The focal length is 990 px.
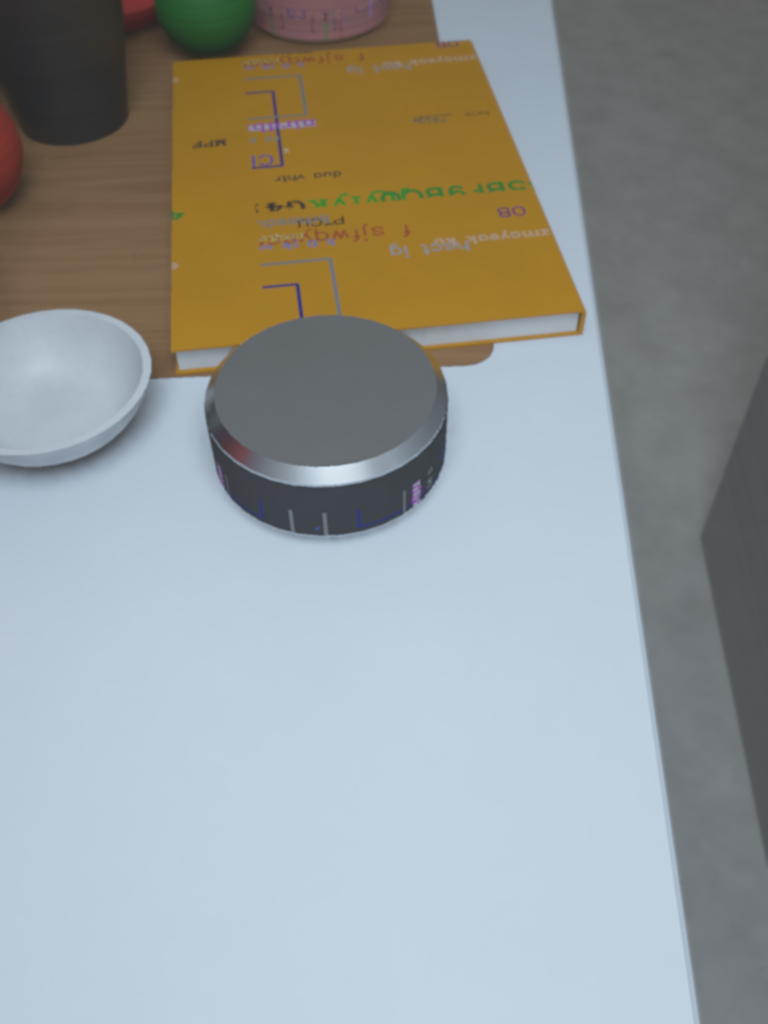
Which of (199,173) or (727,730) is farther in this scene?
(727,730)

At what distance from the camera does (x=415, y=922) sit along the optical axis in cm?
25.8

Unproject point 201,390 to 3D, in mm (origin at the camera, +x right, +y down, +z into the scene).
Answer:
(-72, -48, 391)

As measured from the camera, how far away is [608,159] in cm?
172.7

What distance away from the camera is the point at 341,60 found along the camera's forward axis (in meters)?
0.542

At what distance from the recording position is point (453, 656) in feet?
1.018

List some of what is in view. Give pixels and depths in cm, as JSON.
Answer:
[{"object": "bowl", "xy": [67, 384], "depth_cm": 38.8}, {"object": "can", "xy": [327, 425], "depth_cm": 32.8}]

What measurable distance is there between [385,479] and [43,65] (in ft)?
0.990

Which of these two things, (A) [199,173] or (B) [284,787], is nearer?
(B) [284,787]

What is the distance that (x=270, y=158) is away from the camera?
1.567 ft

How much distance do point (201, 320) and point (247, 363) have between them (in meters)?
0.061

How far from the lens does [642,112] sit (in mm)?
1830

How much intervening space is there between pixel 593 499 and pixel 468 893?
0.148 m

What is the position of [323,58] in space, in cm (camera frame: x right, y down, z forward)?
(-3.3, -25.0, 54.4)

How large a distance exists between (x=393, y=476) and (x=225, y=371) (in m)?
0.073

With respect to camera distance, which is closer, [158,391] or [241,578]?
[241,578]

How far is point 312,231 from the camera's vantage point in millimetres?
438

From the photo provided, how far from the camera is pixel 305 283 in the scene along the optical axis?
0.413 metres
